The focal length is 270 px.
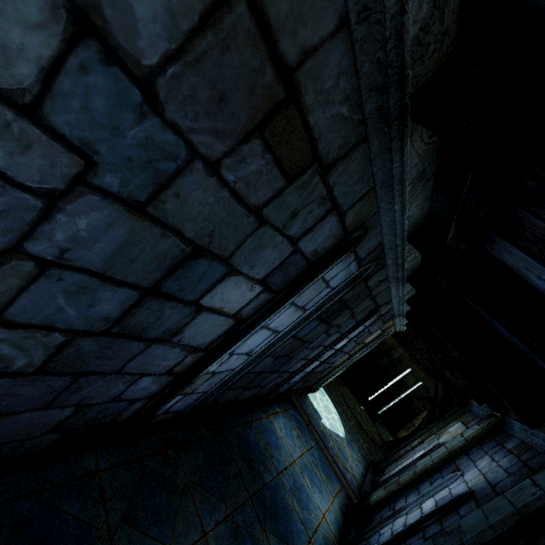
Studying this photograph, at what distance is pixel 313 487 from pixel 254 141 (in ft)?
23.0

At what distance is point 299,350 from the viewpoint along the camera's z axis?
4895 mm

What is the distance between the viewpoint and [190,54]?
3.29 feet

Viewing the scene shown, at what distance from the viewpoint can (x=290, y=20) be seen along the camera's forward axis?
3.59ft

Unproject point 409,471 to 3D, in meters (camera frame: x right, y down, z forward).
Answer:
(3.33, 4.84, 6.63)

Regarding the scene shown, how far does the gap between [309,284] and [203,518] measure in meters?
3.24

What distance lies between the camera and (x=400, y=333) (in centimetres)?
1259

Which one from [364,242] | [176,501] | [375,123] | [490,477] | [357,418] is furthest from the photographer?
[357,418]

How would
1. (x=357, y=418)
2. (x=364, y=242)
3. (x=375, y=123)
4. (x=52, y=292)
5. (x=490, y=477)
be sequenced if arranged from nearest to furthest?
(x=52, y=292) → (x=375, y=123) → (x=364, y=242) → (x=490, y=477) → (x=357, y=418)

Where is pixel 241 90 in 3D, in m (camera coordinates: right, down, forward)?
(-0.14, -0.79, 1.19)

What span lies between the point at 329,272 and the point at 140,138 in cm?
238

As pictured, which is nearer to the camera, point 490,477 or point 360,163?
point 360,163

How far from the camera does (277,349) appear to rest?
418cm

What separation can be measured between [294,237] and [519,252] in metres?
1.81

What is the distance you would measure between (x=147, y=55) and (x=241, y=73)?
0.37 meters

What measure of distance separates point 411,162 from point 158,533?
434cm

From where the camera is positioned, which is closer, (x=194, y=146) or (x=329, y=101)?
(x=194, y=146)

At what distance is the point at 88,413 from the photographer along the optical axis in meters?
2.54

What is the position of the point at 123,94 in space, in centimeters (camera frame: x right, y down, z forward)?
(-54, -65, 99)

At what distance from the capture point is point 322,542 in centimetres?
489

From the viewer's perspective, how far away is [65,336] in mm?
1686

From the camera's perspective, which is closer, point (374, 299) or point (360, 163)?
point (360, 163)

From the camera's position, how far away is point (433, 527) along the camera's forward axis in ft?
14.0
